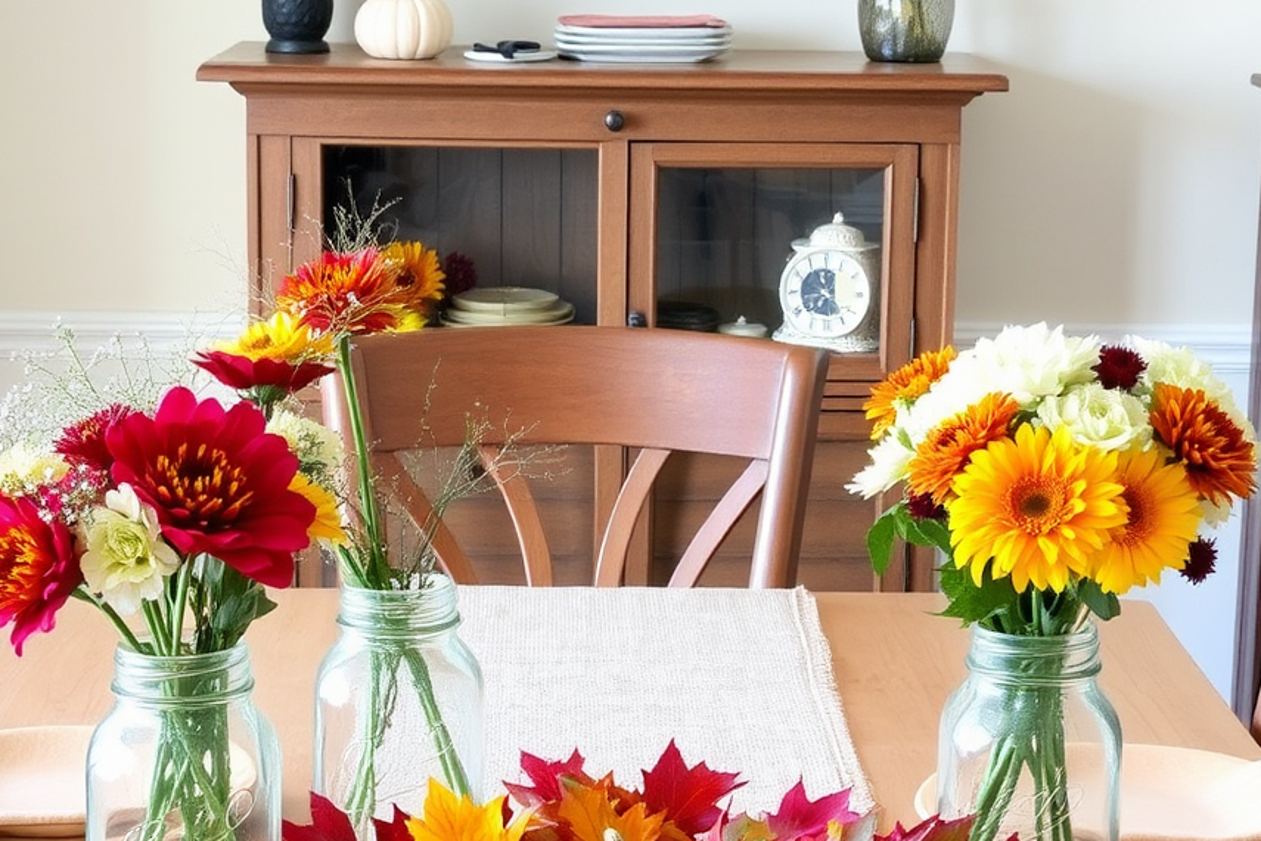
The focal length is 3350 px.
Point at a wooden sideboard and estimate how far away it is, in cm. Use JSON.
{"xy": [631, 196], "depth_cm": 378.3}
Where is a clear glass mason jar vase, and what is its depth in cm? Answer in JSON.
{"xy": [173, 804], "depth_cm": 182.7}
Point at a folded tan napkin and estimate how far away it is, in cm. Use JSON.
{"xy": [1208, 803], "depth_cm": 218.7}
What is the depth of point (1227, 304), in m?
4.267
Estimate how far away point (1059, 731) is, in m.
1.890
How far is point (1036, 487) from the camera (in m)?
1.805
